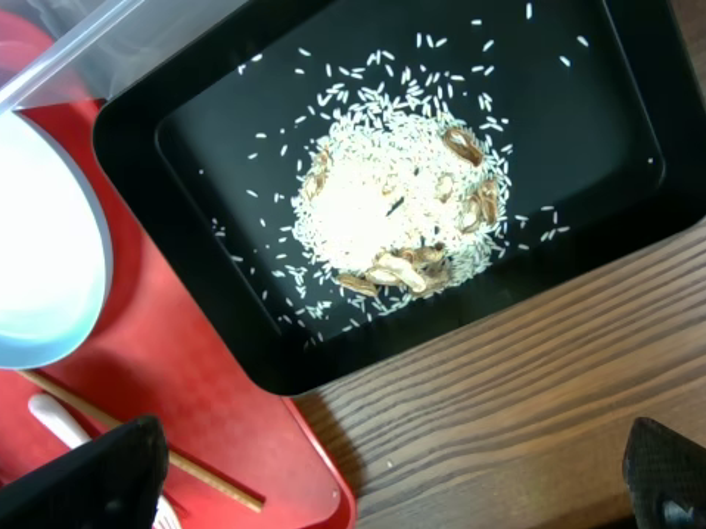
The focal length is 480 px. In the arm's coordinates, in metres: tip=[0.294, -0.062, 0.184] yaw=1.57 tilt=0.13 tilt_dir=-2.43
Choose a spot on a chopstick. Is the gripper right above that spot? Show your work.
Chopstick: pixel (34, 376)
Going straight down, the gripper lands at: (425, 219)
Gap right in the picture ≈ -0.281 m
Gap up in the picture ≈ -0.127 m
Picture right, in the arm's axes = (cos(yaw), sin(yaw)) = (cos(1.57), sin(1.57)) = (0.001, 1.000)
Picture up, in the arm's axes = (-sin(yaw), cos(yaw)) = (-1.000, 0.001)
Move = gap right × picture right + gap up × picture up = -0.281 × (0.001, 1.000) + (-0.127) × (-1.000, 0.001) = (0.127, -0.281) m
New position = tip + move = (0.294, -0.062) + (0.127, -0.281) = (0.421, -0.343) m
Distance to move = √(0.127² + (-0.281)²) = 0.308 m
Lined up (within 0.02 m)? 0.308 ≥ 0.02, so no
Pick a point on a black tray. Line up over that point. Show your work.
Black tray: pixel (616, 159)
Going straight down, the gripper lands at: (425, 219)
Gap right in the picture ≈ 0.101 m
Gap up in the picture ≈ 0.035 m
Picture right, in the arm's axes = (cos(yaw), sin(yaw)) = (cos(1.57), sin(1.57)) = (0.001, 1.000)
Picture up, in the arm's axes = (-sin(yaw), cos(yaw)) = (-1.000, 0.001)
Move = gap right × picture right + gap up × picture up = 0.101 × (0.001, 1.000) + 0.035 × (-1.000, 0.001) = (-0.035, 0.101) m
New position = tip + move = (0.294, -0.062) + (-0.035, 0.101) = (0.259, 0.039) m
Distance to move = √((-0.035)² + 0.101²) = 0.107 m
Lined up before the move (within 0.02 m)? 0.107 ≥ 0.02, so no
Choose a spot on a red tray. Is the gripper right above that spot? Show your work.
Red tray: pixel (155, 367)
Going straight down, the gripper lands at: (425, 219)
Gap right in the picture ≈ -0.186 m
Gap up in the picture ≈ -0.114 m
Picture right, in the arm's axes = (cos(yaw), sin(yaw)) = (cos(1.57), sin(1.57)) = (0.001, 1.000)
Picture up, in the arm's axes = (-sin(yaw), cos(yaw)) = (-1.000, 0.001)
Move = gap right × picture right + gap up × picture up = -0.186 × (0.001, 1.000) + (-0.114) × (-1.000, 0.001) = (0.114, -0.186) m
New position = tip + move = (0.294, -0.062) + (0.114, -0.186) = (0.408, -0.248) m
Distance to move = √(0.114² + (-0.186)²) = 0.218 m
Lined up (within 0.02 m)? 0.218 ≥ 0.02, so no
